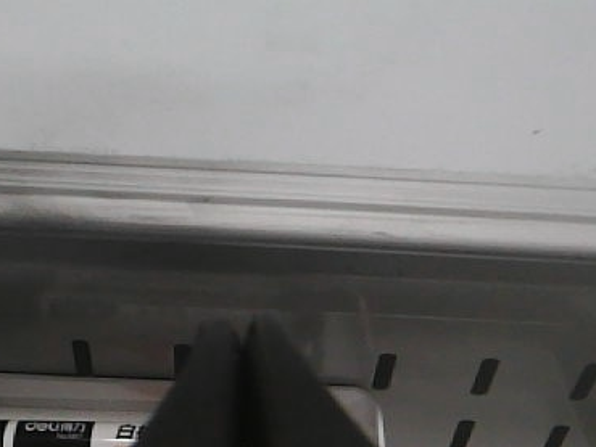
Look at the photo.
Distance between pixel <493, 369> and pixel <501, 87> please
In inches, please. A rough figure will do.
6 in
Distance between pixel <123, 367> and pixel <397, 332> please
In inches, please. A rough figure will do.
4 in
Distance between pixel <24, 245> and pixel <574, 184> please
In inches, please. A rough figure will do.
6 in
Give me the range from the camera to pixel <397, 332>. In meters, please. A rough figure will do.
0.30 m
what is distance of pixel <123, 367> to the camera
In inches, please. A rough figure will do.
13 in
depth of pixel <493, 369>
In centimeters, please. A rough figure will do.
32 cm
